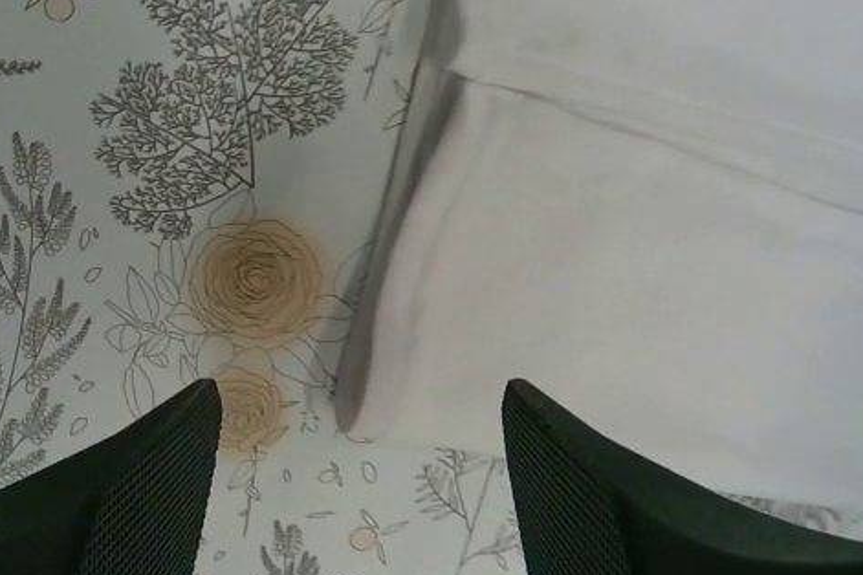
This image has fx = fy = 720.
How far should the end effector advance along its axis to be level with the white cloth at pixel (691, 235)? approximately 0.089m
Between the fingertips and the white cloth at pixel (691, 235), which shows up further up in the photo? the white cloth at pixel (691, 235)
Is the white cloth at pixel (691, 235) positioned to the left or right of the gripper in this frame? right
